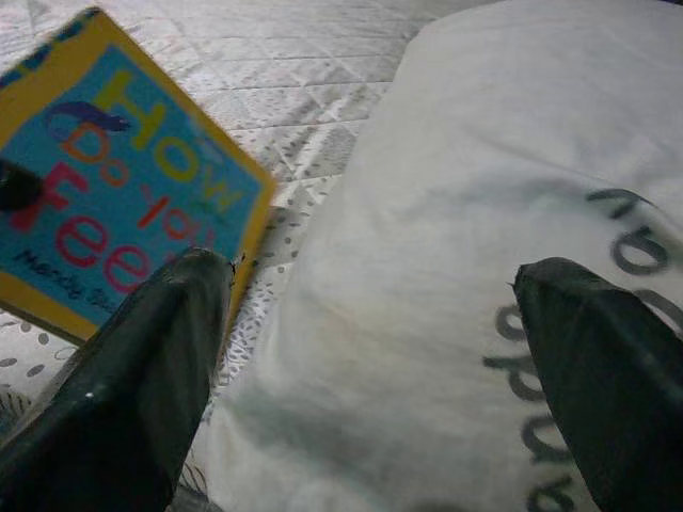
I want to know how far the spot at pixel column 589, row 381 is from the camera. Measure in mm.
The depth is 75 millimetres.
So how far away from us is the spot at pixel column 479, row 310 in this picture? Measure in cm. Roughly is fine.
That's 15 centimetres.
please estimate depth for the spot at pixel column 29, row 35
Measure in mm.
Roughly 576 millimetres.
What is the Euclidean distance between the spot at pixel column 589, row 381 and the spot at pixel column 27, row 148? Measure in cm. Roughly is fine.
25 centimetres or so.
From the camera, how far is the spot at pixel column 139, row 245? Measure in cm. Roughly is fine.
Roughly 25 centimetres.
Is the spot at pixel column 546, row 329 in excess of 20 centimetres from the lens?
No
